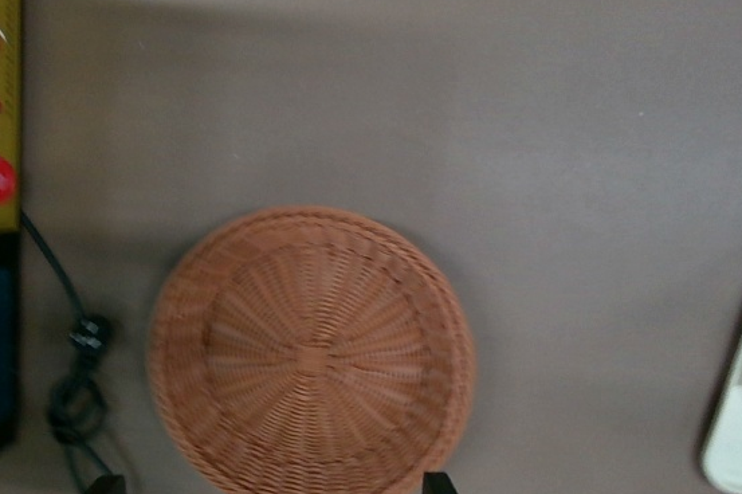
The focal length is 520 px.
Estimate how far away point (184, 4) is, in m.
0.48
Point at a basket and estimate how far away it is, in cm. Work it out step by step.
Location: (311, 352)
Edges: (149, 363), (474, 363)
Size in the image = 474 - 149 = 325 px
Actual size ≈ 29.3 cm
Distance from the camera = focal length × actual size / size in the image = 520 × 29.3 / 325 = 46.9 cm
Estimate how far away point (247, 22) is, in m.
0.48
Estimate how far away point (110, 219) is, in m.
0.52
